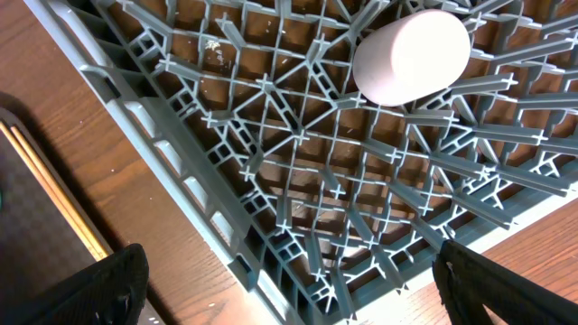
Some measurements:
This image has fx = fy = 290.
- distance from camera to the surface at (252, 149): 12.5 inches
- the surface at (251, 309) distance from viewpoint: 14.2 inches
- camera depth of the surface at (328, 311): 13.8 inches
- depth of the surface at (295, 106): 12.1 inches
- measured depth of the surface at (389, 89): 9.1 inches
